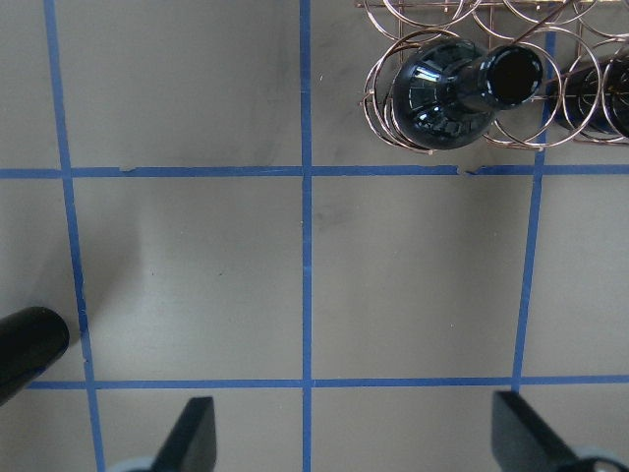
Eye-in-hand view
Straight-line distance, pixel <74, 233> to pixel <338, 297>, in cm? Roughly 29 cm
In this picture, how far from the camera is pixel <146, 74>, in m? Roughly 0.44 m
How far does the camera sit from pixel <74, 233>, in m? Roughly 0.48 m
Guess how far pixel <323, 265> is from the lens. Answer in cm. Roughly 49 cm
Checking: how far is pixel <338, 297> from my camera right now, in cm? Roughly 49 cm
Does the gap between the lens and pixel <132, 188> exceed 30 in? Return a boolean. False
